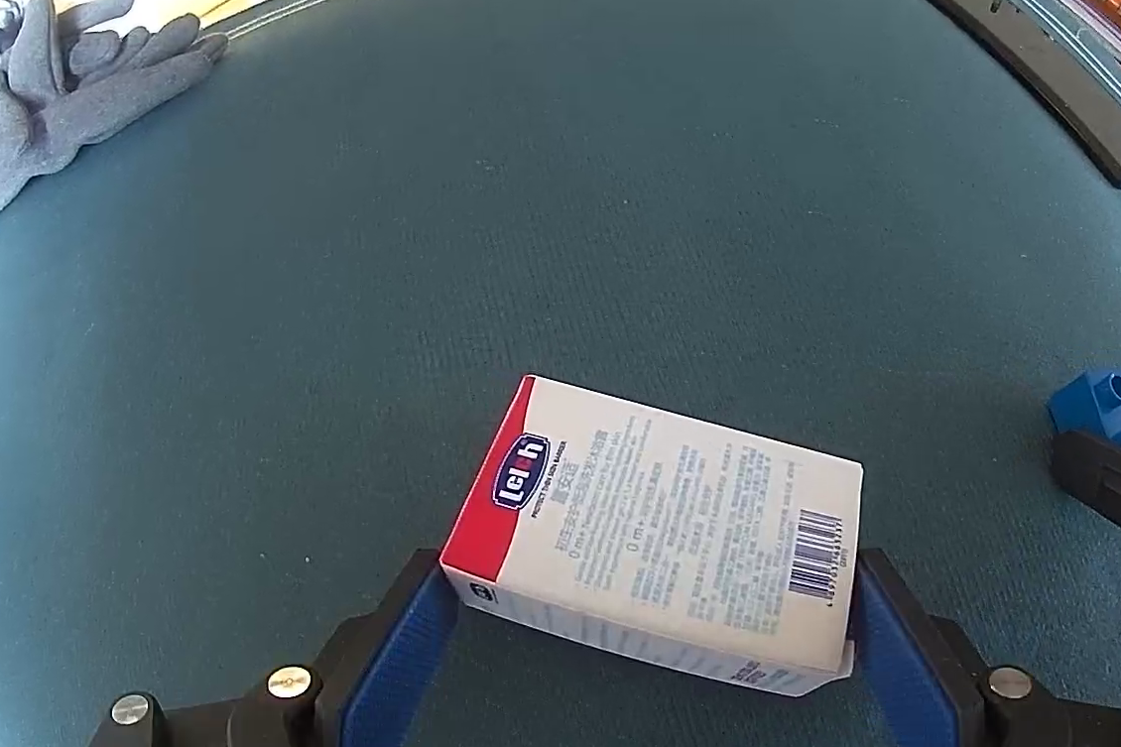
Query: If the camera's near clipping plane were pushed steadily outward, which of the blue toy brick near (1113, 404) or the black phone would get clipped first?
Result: the blue toy brick
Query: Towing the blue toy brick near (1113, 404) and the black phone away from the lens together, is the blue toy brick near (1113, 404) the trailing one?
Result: yes
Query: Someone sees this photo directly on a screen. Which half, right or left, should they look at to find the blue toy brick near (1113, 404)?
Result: right
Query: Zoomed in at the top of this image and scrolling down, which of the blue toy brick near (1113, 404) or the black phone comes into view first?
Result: the black phone
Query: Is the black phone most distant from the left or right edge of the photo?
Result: left
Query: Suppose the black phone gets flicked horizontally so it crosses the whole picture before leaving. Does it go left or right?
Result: left
